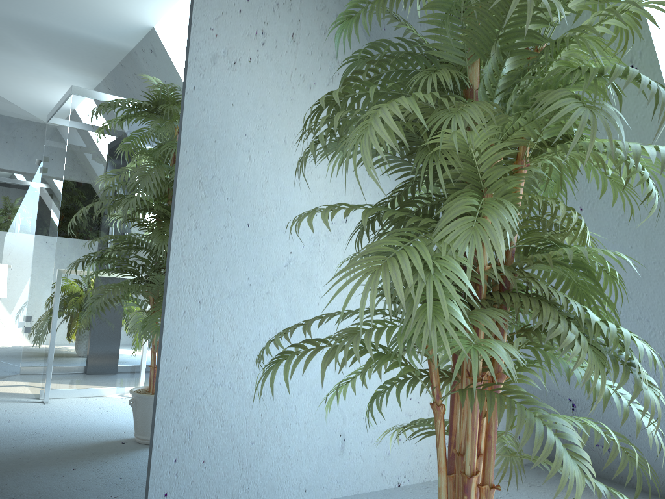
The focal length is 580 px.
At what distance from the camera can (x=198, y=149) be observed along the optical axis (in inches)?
81.3

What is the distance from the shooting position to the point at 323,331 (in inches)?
93.1

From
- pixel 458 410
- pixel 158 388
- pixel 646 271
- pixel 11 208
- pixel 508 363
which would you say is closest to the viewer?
pixel 508 363

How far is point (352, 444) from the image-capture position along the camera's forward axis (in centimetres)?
244

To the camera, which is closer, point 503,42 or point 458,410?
point 503,42

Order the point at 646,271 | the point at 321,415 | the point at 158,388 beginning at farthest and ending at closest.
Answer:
1. the point at 321,415
2. the point at 646,271
3. the point at 158,388

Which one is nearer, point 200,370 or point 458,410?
point 458,410

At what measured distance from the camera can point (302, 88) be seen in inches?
91.4

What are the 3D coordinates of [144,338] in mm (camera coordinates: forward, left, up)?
(1962, 640, -304)

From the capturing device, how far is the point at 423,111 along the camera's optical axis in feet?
3.94

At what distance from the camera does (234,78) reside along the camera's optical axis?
215 centimetres

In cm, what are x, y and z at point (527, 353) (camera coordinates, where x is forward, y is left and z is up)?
(285, -97, -51)

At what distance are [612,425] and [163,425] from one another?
2027mm

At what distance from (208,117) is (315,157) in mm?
884

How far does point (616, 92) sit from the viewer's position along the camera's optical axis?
42.4 inches

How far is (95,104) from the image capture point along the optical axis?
1883mm

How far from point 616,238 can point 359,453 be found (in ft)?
4.43

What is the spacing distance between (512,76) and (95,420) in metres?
1.61

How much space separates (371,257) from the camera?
101 centimetres

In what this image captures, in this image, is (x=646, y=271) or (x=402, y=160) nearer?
(x=402, y=160)

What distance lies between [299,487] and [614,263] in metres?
1.51

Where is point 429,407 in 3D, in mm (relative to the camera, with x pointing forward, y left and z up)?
(2701, -455, -742)

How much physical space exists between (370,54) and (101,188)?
0.97 metres
